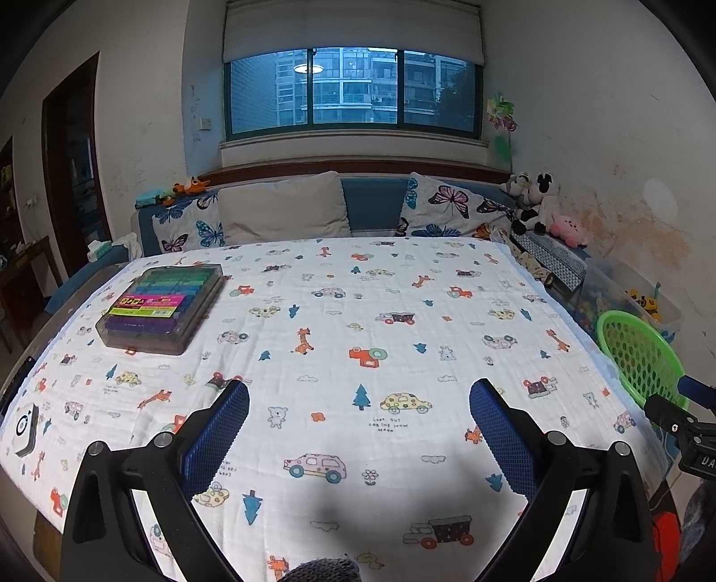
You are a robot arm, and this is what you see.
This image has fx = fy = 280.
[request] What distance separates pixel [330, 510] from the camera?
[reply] 175mm
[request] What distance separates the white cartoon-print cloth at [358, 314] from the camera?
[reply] 397mm
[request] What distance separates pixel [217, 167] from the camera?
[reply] 1637mm
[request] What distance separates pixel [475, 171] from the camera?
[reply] 1491mm
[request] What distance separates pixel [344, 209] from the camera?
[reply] 1239mm
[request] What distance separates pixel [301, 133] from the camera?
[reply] 1678mm
